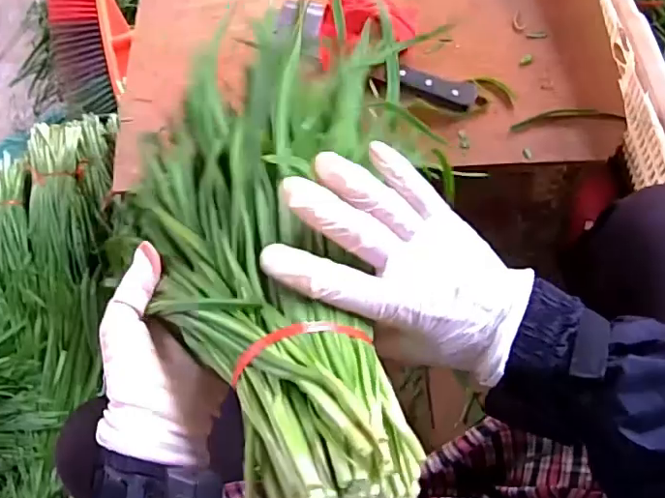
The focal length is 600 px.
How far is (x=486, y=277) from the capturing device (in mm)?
336

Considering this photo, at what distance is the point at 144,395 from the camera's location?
0.337m

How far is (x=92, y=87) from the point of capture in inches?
40.38

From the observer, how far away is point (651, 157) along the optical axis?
0.631m

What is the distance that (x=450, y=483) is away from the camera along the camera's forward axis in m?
0.515

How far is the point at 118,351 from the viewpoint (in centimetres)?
34.8

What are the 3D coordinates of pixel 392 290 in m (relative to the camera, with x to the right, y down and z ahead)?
(0.032, 0.022, 0.312)

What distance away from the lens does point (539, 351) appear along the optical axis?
12.59 inches

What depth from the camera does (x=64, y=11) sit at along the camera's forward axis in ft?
3.245

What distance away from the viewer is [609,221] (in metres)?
0.447

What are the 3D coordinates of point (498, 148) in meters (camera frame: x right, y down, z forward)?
(0.173, -0.103, 0.593)
